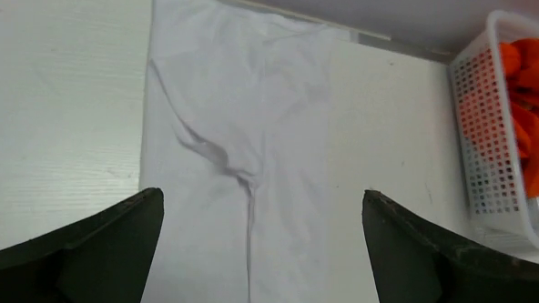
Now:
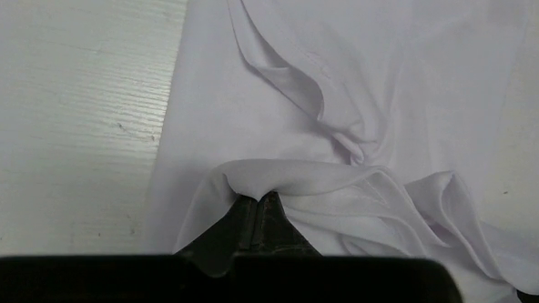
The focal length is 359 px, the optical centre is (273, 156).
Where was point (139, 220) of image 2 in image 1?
hidden
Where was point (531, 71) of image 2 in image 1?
[337, 123]
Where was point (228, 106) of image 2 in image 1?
[170, 155]
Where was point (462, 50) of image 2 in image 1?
[298, 115]
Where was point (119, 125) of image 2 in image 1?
[108, 170]
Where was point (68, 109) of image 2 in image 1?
[77, 164]
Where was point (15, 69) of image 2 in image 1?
[44, 143]
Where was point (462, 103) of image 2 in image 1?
[302, 143]
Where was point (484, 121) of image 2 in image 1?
[315, 152]
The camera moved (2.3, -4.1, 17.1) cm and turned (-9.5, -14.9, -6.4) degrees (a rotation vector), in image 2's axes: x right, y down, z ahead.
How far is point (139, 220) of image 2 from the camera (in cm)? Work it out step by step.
Match in image 1: hidden, so can't triangulate
Depth ≈ 20.4 cm
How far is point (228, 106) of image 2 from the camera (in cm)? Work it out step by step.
Match in image 1: (170, 155)
Lens distortion: small
With the camera's turn undone = (170, 155) rotated by (9.5, 14.9, 6.4) degrees = (269, 90)
Parallax in x = 269 − 228 = 41 px
Pixels from centre = 269 − 273 = -4 px
Depth = (focal length × move right − pixels from centre × move ahead) / parallax = (359 × 2.3 − (-4) × 17.1) / 41 = (825.7 − (-68.4)) / 41 = 894.1 / 41 = 21.8 cm
